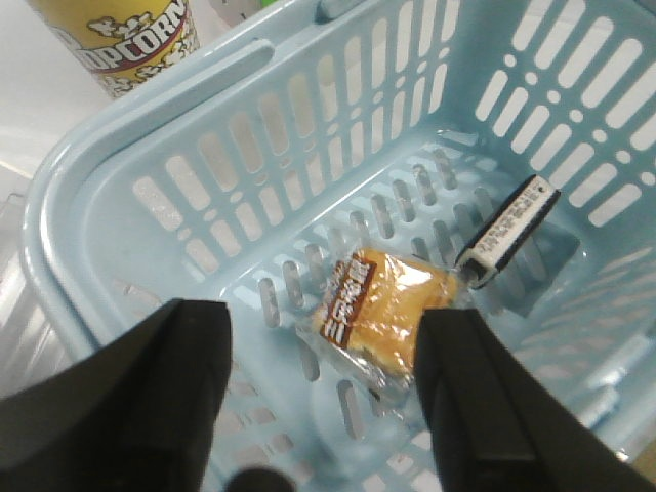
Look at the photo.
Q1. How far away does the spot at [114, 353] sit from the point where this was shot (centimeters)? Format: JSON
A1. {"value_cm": 8.7}

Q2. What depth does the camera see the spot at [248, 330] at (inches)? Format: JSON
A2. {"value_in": 14.1}

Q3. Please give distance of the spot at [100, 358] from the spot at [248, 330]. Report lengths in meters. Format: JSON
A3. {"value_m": 0.279}

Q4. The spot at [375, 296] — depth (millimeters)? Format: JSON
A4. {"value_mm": 306}

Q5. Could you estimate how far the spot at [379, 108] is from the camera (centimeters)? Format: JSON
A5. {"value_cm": 35.5}

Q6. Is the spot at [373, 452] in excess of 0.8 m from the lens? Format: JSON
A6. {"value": false}

